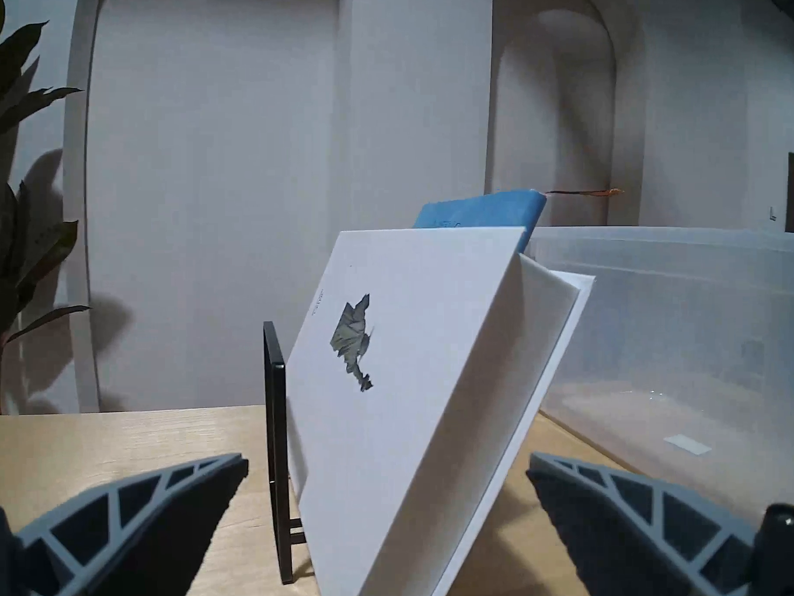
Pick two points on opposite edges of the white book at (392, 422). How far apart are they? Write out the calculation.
True size ≈ 16.8 cm
Opposite edges: (318, 585), (481, 227)
Size in pixels = √((481 − 318)² + (585 − 227)²) = 393 px
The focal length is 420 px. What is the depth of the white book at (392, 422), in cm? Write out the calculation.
Depth = focal length × true size ÷ size in pixels = 420 × 16.8 ÷ 393 = 18.0 cm
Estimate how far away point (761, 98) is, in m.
2.225
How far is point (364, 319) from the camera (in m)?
0.243
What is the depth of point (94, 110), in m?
1.149
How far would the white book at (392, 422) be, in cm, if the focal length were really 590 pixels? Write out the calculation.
Depth = focal length × true size ÷ size in pixels = 590 × 16.8 ÷ 393 = 25.2 cm
